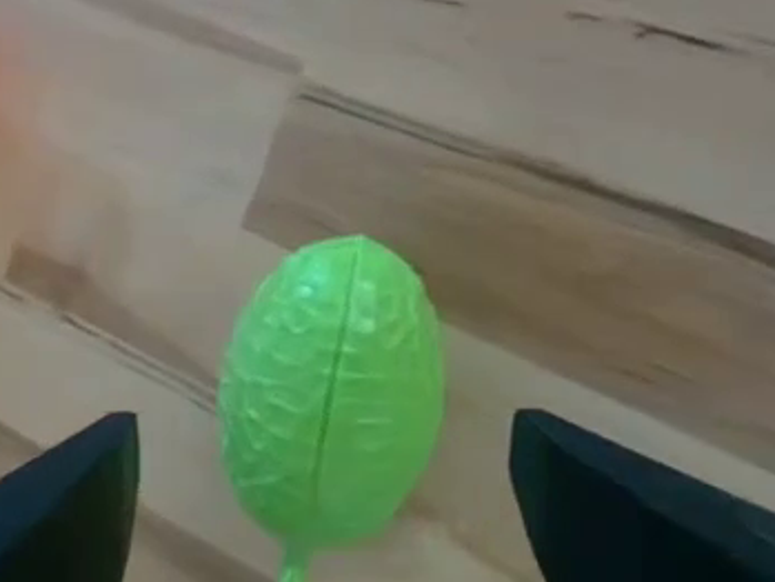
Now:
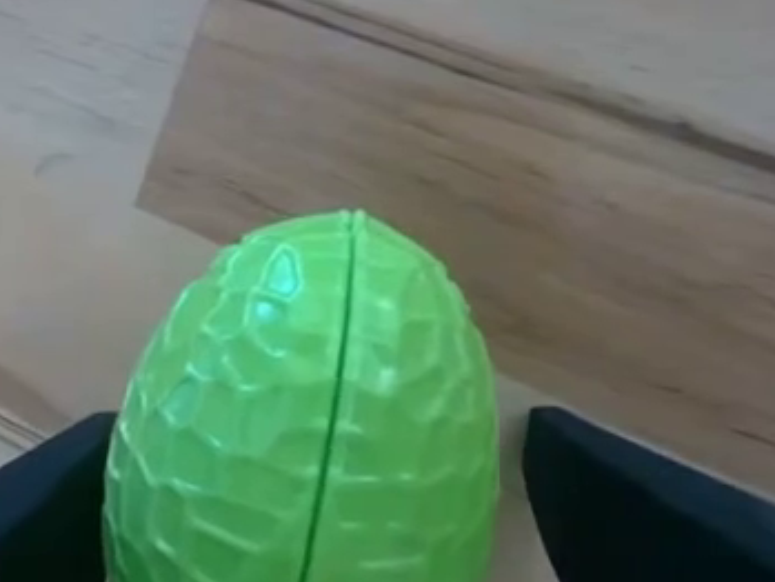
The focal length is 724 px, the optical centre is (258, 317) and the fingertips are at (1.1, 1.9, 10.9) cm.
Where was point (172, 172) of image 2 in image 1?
[265, 207]
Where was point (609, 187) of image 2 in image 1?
[538, 217]
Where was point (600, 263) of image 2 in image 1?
[534, 263]
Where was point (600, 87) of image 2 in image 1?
[533, 157]
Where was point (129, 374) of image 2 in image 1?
[235, 323]
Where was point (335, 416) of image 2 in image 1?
[341, 344]
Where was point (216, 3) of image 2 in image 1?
[292, 103]
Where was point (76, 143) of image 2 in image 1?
[204, 189]
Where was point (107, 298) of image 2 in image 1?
[221, 284]
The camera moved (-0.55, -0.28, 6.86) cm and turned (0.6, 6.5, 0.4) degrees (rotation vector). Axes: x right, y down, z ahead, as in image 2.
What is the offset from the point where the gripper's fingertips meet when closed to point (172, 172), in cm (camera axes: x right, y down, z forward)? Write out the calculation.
Match in image 1: (265, 207)
Lens distortion: small
Corrected for the turn = (265, 207) rotated by (-0.6, -6.5, -0.4) degrees = (182, 214)
Shift in y = 214 − 172 = 42 px
Pixels from centre = 214 − 317 = -103 px
Depth = (focal length × move down − pixels from centre × move ahead) ÷ shift = (724 × (-0.28) − (-103) × 6.86) ÷ 42 = (-202.72 − (-706.58)) ÷ 42 = 503.86 ÷ 42 = 12.0 cm
Right of the camera = (x − centre x) × depth ÷ focal length = (172 − 258) × 12.0 ÷ 724 = -1.4 cm
Down from the camera = (y − centre y) × depth ÷ focal length = (172 − 317) × 12.0 ÷ 724 = -2.4 cm
From the fingertips = (right, down, depth) − fingertips = (-1.4, -2.4, 12.0) − (1.1, 1.9, 10.9) = (-2.5, -4.3, 1.1) cm
Would the fingertips close on that exact spot? no
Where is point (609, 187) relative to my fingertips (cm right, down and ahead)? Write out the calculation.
Match in image 1: (538, 217)
Lens distortion: small
Corrected for the turn = (538, 217) rotated by (-0.6, -6.5, -0.4) degrees = (446, 227)
Shift in x = 446 − 609 = -163 px
Pixels from centre = 446 − 258 = 188 px
Depth = (focal length × move right − pixels from centre × move ahead) ÷ shift = (724 × (-0.55) − 188 × 6.86) ÷ (-163) = (-398.2 − 1289.68) ÷ (-163) = -1687.88 ÷ (-163) = 10.4 cm
Right of the camera = (x − centre x) × depth ÷ focal length = (609 − 258) × 10.4 ÷ 724 = 5.0 cm
Down from the camera = (y − centre y) × depth ÷ focal length = (187 − 317) × 10.4 ÷ 724 = -1.9 cm
From the fingertips = (right, down, depth) − fingertips = (5.0, -1.9, 10.4) − (1.1, 1.9, 10.9) = (3.9, -3.8, -0.5) cm
Would the fingertips close on that exact spot? no
